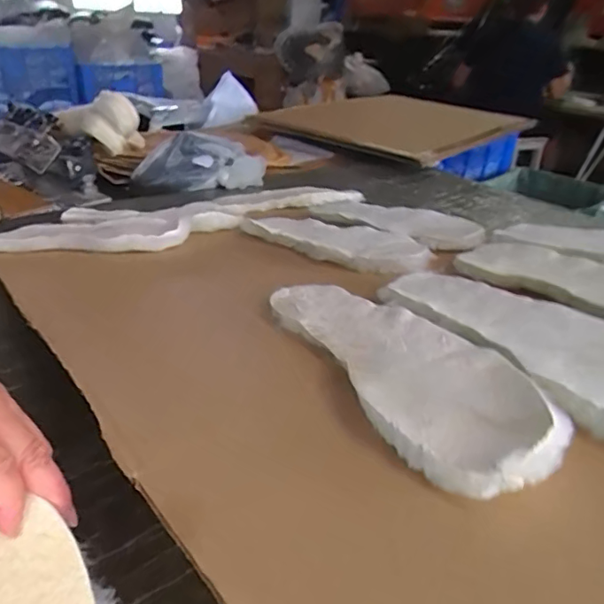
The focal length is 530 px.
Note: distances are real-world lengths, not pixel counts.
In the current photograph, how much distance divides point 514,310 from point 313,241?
0.908 feet

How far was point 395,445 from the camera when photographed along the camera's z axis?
281mm

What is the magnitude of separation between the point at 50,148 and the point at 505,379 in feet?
2.90

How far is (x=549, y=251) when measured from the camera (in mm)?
499

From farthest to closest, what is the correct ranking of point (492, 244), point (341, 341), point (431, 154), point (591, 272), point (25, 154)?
point (431, 154) → point (25, 154) → point (492, 244) → point (591, 272) → point (341, 341)

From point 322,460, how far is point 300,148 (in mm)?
1259

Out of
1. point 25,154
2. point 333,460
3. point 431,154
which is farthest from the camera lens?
point 431,154

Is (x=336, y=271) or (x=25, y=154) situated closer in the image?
(x=336, y=271)

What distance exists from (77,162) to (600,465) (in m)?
0.91

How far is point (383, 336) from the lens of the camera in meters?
0.38

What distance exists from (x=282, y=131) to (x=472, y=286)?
3.701 feet

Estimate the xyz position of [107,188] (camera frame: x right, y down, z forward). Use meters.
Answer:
(-0.364, -0.213, 0.987)

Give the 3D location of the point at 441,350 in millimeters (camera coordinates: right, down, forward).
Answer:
(95, 33, 357)

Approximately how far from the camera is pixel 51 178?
102.1 centimetres

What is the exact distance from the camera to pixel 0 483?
261 mm

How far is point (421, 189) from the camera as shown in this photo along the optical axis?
1.12 metres

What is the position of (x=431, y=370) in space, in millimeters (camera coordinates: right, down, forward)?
(82, 43, 333)

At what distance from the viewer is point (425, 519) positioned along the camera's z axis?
0.24 m

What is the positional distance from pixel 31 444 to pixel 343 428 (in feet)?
0.57

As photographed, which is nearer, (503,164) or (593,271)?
(593,271)

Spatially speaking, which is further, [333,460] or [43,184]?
[43,184]

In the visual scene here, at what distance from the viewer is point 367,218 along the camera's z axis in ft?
2.31

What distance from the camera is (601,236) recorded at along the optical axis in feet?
1.67
